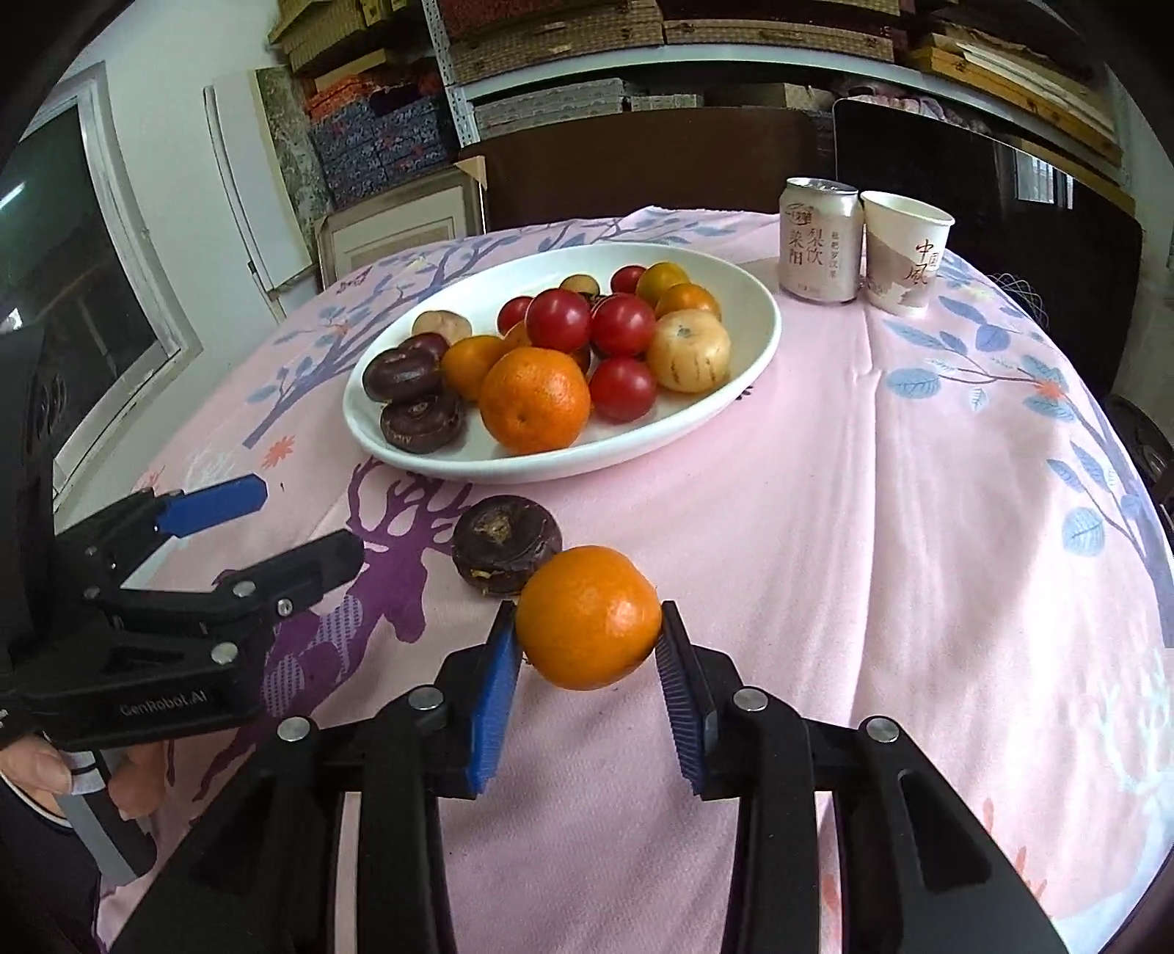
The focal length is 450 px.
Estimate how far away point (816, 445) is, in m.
0.190
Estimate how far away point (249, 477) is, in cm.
17.1
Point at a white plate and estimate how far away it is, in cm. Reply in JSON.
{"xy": [532, 273], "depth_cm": 32.8}
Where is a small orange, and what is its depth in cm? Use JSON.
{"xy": [588, 614], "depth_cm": 10.0}
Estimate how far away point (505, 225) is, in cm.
102.8
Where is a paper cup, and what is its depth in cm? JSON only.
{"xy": [907, 230], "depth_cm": 20.3}
